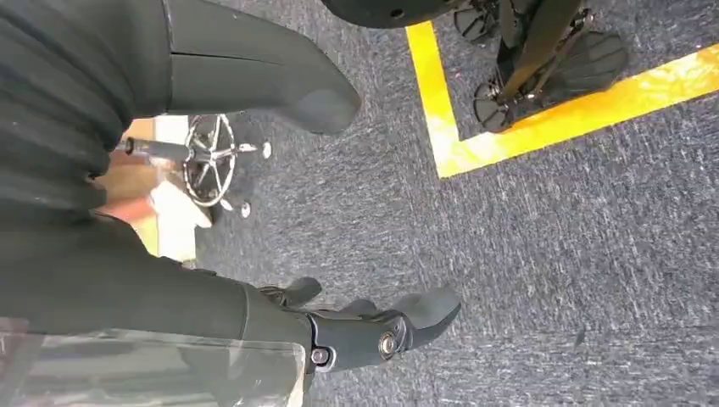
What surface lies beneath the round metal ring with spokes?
The carpeted floor
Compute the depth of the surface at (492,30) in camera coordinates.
27.4 in
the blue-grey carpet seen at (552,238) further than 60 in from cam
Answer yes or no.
no
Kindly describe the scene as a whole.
The view is turned on its side and shows dark, jointed gripper parts reaching in from the left over a grey, textured carpet. Bright yellow tape forms a corner on the floor near black equipment at the upper right. A metal ring with spokes and small casters, resembling the base of a stool, is visible at the left.
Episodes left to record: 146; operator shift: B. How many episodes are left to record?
146 episodes
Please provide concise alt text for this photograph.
Dark robotic gripper fingers extend over a carpeted floor, with a stool base and other equipment nearby.
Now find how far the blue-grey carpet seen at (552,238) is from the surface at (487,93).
11.3 in
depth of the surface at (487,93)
26.7 in
